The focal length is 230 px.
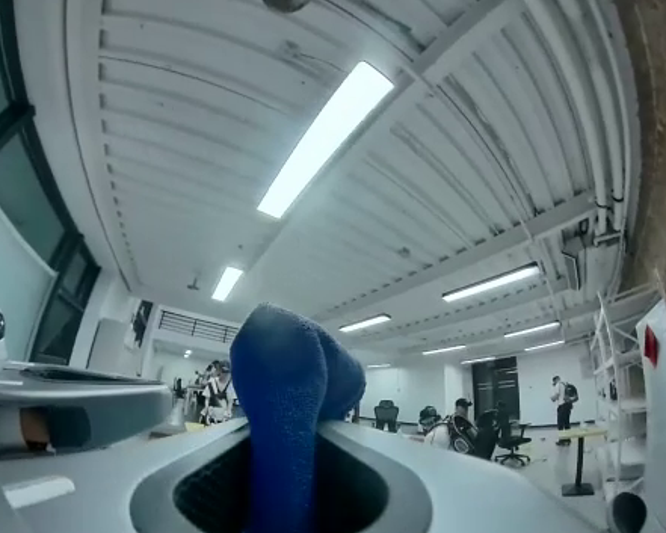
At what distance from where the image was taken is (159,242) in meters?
2.348

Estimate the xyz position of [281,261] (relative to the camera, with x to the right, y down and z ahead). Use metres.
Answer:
(-0.648, -0.068, 2.847)

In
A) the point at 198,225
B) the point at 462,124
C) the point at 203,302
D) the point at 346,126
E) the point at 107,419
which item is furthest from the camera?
the point at 203,302

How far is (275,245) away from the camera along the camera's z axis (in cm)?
220.5

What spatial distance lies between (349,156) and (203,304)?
3.788m

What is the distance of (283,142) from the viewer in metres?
1.495

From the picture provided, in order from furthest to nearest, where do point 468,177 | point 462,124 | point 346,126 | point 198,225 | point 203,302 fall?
point 203,302, point 198,225, point 468,177, point 462,124, point 346,126

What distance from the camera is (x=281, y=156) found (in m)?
1.585

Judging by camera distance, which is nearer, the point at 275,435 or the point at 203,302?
the point at 275,435

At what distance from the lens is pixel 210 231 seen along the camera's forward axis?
2258 mm

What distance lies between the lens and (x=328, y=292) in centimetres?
358.1

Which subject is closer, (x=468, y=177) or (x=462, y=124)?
(x=462, y=124)

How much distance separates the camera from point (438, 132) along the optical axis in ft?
4.707

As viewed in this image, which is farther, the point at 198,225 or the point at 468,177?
the point at 198,225

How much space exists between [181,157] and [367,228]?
1.771 meters

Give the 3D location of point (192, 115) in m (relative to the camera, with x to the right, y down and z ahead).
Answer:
(-0.871, -1.051, 1.224)

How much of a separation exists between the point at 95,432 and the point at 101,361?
3428 mm

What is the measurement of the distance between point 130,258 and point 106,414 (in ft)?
12.664

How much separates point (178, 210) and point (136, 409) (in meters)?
2.441

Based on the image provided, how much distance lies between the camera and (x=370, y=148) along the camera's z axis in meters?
1.571

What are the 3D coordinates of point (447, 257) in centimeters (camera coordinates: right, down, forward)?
(138.0, -13.5, 268.9)

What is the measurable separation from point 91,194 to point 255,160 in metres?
1.579

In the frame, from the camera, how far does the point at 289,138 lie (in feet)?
4.822
